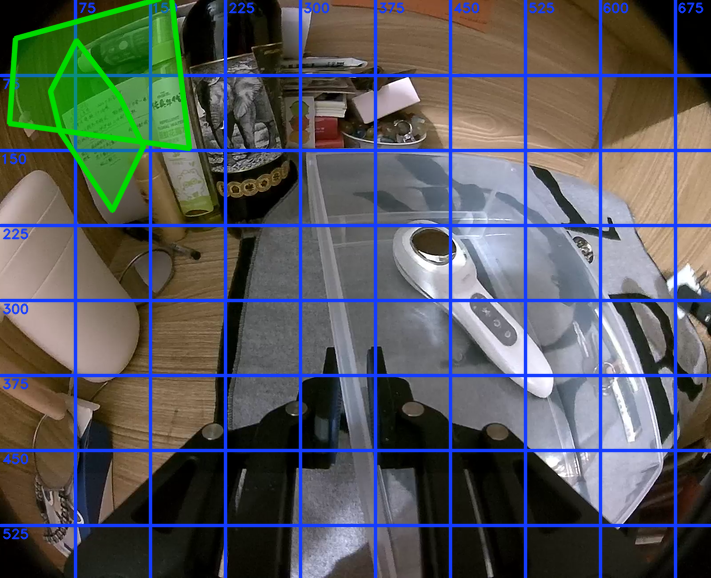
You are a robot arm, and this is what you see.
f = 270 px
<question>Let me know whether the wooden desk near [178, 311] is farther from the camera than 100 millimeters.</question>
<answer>Yes</answer>
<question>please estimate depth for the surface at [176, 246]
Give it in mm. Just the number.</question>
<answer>222</answer>
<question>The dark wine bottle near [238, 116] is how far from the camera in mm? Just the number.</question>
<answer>140</answer>
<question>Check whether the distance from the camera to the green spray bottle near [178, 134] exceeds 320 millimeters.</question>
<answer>No</answer>
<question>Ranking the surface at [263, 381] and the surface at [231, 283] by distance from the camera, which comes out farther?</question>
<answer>surface at [231, 283]</answer>
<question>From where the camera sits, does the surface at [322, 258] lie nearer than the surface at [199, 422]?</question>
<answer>Yes</answer>
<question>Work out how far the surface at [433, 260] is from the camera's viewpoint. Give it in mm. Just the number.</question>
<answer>164</answer>
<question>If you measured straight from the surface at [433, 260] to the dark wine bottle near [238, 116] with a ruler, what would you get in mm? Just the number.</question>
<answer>158</answer>
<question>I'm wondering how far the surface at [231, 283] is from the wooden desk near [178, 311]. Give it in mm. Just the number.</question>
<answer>52</answer>
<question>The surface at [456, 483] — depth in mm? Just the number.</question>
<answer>48</answer>
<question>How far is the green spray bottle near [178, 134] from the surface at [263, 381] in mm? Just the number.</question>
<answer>198</answer>
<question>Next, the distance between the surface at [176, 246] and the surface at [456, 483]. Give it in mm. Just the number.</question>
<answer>277</answer>
